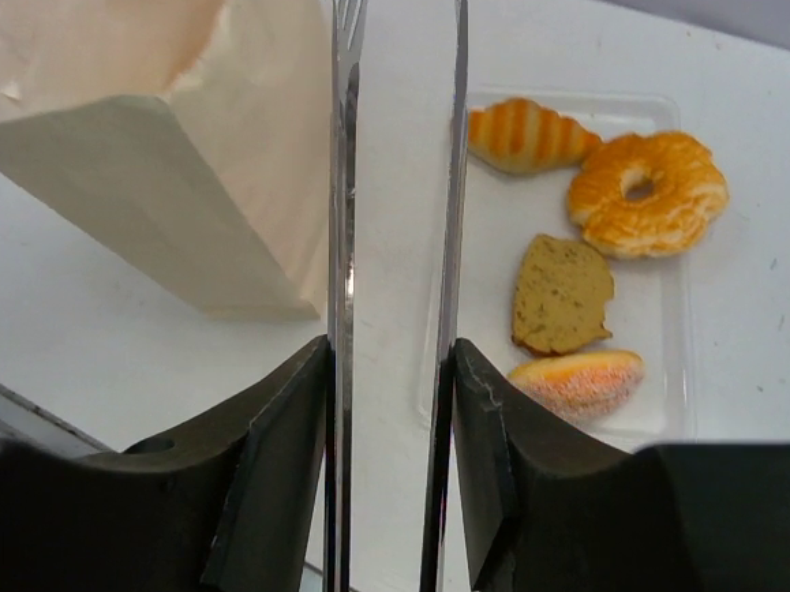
Input: From the camera's view, if a tape measure were pulled out from the gripper to reach the golden croissant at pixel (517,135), which way would it extend, right or left?
Output: right
Input: If you push the golden croissant sideways from its right side, as seen from the camera, does it move away from the gripper or toward the gripper?
Output: toward the gripper
